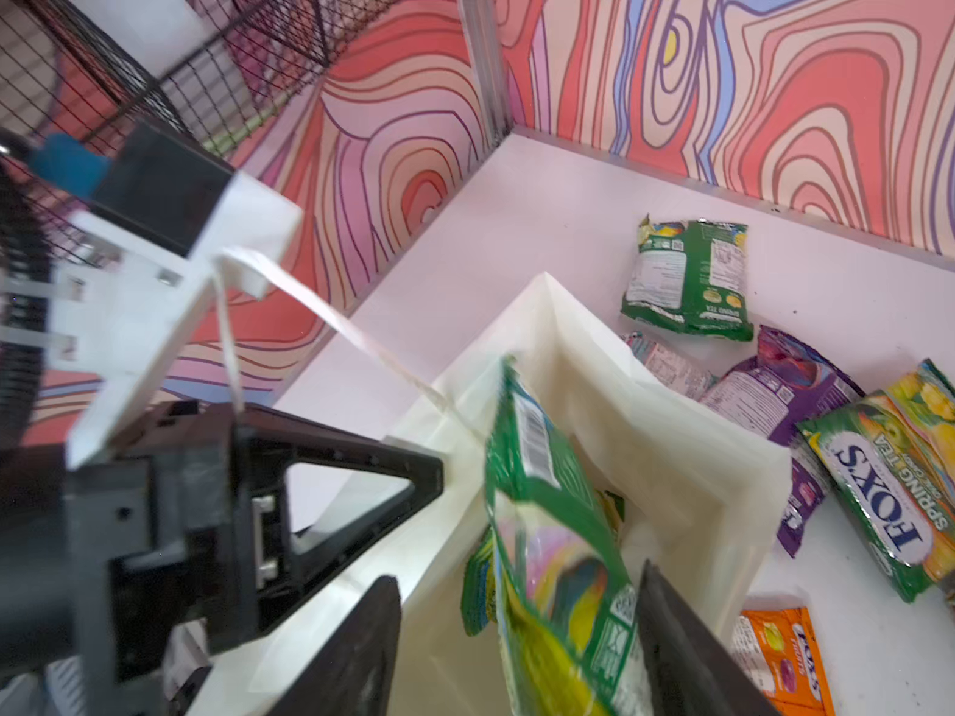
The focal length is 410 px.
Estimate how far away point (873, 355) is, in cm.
40.9
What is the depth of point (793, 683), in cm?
28.5
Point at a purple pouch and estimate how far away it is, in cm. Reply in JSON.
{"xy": [784, 386], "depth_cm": 36.0}
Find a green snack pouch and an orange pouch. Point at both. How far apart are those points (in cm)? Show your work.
Green snack pouch: pixel (687, 287), depth ~ 44.4 cm
Orange pouch: pixel (776, 656), depth ~ 29.3 cm
Offset in the image plane ~ 27.3 cm
Depth offset = 44.4 - 29.3 = 15.1 cm
Straight-line distance = sqrt(offset in the image plane**2 + depth offset**2) = sqrt(27.3**2 + 15.1**2) = 31.2 cm
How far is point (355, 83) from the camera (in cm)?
49.0
